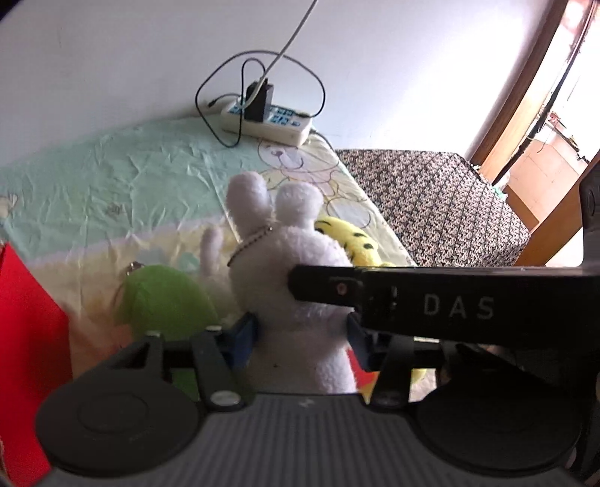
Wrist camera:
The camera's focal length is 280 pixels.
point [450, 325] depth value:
3 inches
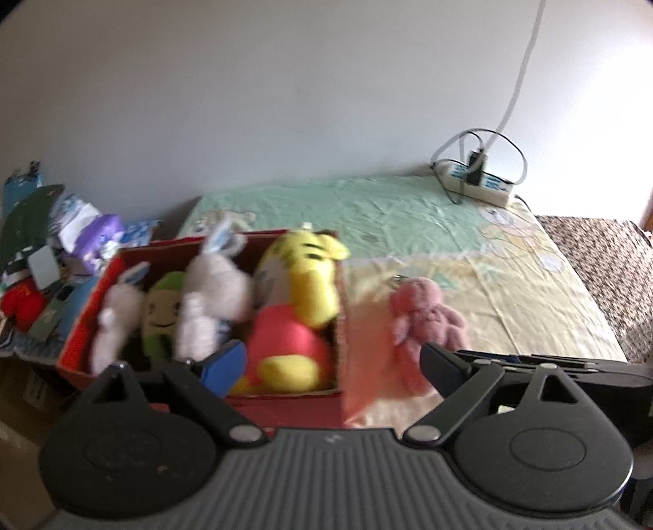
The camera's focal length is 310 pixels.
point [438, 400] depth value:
12 inches
